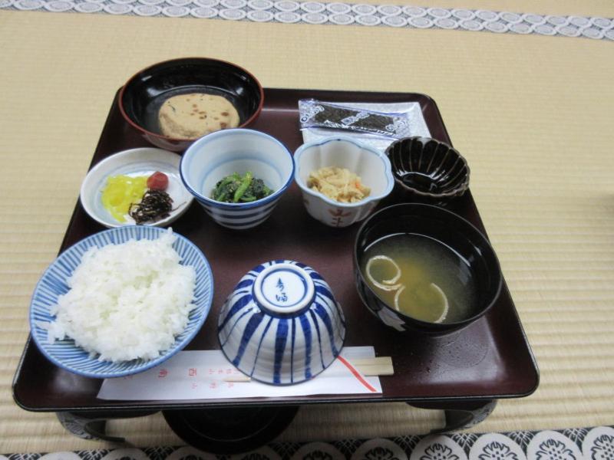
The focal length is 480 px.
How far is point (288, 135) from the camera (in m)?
0.50
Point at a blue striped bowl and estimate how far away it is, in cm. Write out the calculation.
Pixel: (59, 287)
Endpoints: (31, 333), (209, 268)
Apparent size = √((209 - 31)² + (333 - 268)²) = 189 px
Real size ≈ 13.1 cm
Depth = focal length × real size / apparent size = 480 × 13.1 / 189 = 33.3 cm
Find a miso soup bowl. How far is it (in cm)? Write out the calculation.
Pixel: (444, 235)
Endpoints: (357, 237), (501, 284)
Apparent size = √((501 - 357)² + (284 - 237)²) = 151 px
Real size ≈ 11.5 cm
Depth = focal length × real size / apparent size = 480 × 11.5 / 151 = 36.6 cm
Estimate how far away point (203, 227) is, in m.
0.41
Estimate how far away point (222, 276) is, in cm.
38.8
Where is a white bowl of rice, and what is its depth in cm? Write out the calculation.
Pixel: (120, 301)
Endpoints: (33, 338), (208, 266)
Apparent size = √((208 - 33)² + (338 - 266)²) = 189 px
Real size ≈ 13.0 cm
Depth = focal length × real size / apparent size = 480 × 13.0 / 189 = 33.0 cm
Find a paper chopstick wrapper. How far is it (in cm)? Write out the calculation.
Pixel: (222, 376)
Endpoints: (102, 386), (390, 369)
Apparent size = √((390 - 102)² + (386 - 369)²) = 289 px
Real size ≈ 19.7 cm
Depth = focal length × real size / apparent size = 480 × 19.7 / 289 = 32.7 cm
